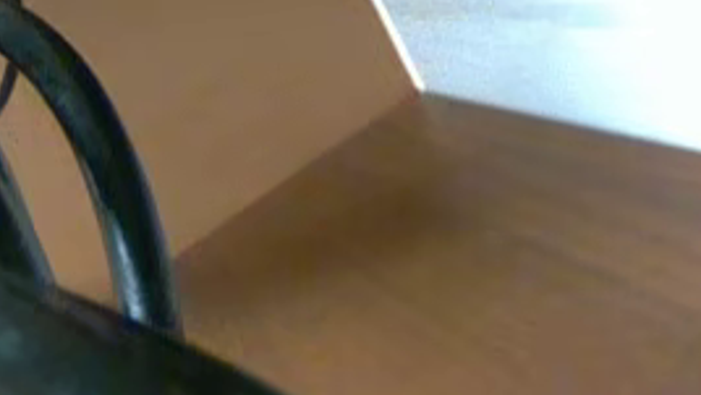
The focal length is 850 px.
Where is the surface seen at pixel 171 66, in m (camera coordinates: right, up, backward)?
(-0.214, 0.157, -1.001)

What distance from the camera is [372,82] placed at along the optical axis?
1.139 m

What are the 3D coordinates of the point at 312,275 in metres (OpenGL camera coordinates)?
(-0.042, -0.082, -0.901)

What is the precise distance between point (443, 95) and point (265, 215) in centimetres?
27.7

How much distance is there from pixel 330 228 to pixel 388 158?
0.135 meters

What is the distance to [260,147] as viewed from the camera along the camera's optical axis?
1.081 m

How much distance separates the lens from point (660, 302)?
0.672 m

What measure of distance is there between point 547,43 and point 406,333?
327mm

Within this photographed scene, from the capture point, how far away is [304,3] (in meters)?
1.067

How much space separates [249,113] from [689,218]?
51.8 centimetres

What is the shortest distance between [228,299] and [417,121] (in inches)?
13.41

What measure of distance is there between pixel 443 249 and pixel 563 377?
22.2 cm

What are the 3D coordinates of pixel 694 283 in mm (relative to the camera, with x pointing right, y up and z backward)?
(237, -62, -675)

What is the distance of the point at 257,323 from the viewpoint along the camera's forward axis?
86.6 centimetres

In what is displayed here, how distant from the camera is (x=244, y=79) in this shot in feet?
3.445

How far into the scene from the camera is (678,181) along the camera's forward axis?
78.5cm

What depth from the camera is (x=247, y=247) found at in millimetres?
1013

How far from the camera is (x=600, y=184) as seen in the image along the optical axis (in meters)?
0.828
